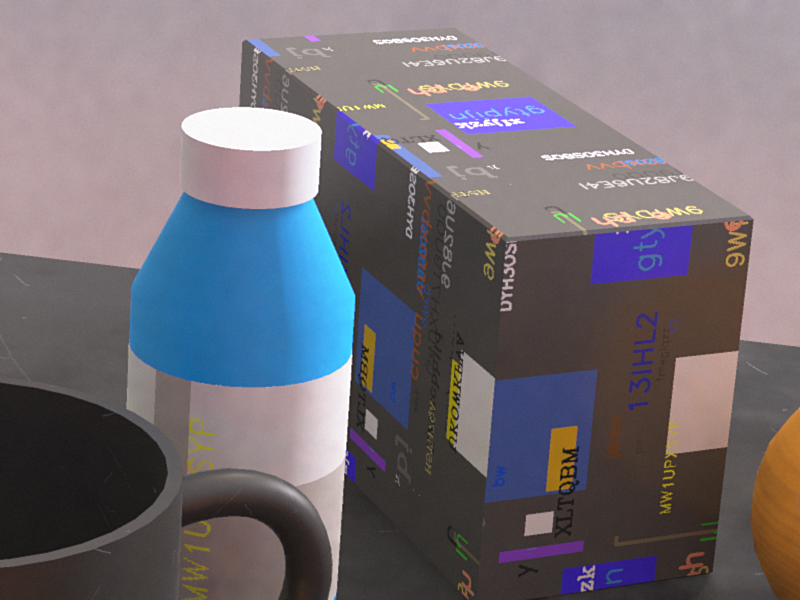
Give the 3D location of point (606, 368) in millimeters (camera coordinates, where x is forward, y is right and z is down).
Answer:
(670, 48, 16)

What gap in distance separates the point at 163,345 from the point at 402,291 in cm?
10.5

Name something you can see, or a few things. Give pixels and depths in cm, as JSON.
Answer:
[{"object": "bottle", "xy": [246, 338], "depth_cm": 60.4}]

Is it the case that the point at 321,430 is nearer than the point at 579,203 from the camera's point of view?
Yes

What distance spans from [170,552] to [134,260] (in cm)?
51.2

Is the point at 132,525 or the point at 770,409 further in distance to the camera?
the point at 770,409

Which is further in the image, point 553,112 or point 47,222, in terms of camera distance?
point 47,222

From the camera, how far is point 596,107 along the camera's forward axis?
1.009 meters

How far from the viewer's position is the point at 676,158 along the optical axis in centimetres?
101.1

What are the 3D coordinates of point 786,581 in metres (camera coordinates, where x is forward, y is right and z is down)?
(0.656, 0.089, 0.065)

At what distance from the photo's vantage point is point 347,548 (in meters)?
0.706

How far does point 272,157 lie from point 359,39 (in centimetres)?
19.7

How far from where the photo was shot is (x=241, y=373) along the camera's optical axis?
0.607 meters

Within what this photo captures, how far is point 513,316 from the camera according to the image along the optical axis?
65.4cm

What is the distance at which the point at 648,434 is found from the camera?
26.86 inches

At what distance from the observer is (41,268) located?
0.874 metres

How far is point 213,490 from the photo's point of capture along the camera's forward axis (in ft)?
1.895

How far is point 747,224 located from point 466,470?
0.289ft
